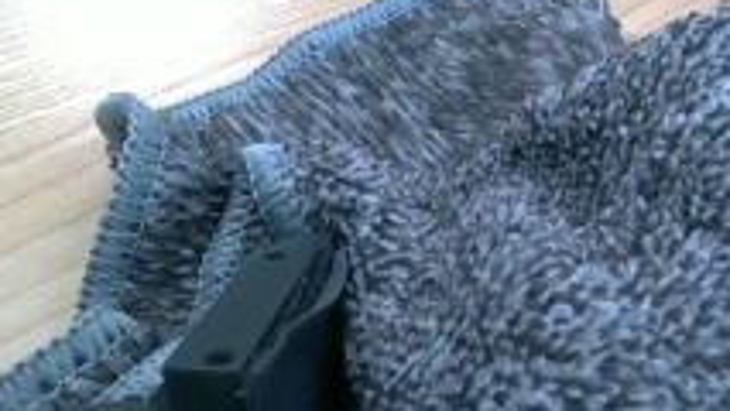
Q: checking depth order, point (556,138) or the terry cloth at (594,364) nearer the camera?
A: Going with the terry cloth at (594,364).
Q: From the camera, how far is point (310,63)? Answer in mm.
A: 126 millimeters, roughly.
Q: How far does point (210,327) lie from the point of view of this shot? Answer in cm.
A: Looks like 7.9 centimeters.
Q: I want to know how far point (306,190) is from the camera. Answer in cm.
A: Roughly 10.2 centimeters from the viewpoint.
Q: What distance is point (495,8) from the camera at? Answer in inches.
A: Depth: 5.4 inches.
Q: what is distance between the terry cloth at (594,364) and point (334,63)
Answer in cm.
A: Just about 7.4 centimeters.
